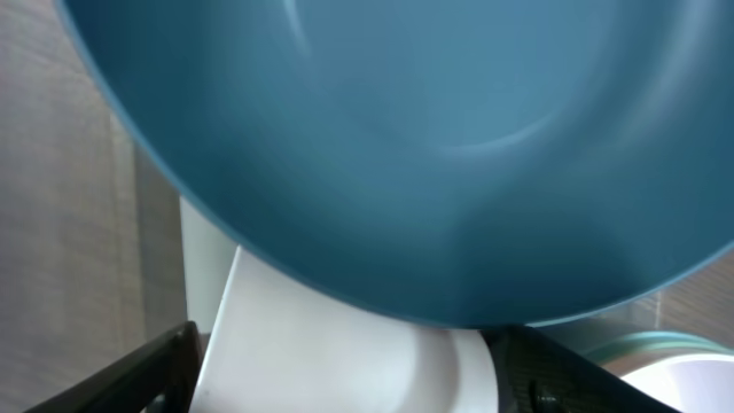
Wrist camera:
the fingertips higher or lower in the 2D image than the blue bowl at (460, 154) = Lower
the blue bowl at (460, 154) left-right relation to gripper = Right
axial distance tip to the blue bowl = 6.2 centimeters
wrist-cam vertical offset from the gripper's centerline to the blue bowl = 3.1 centimeters up
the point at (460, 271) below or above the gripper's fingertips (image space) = Above
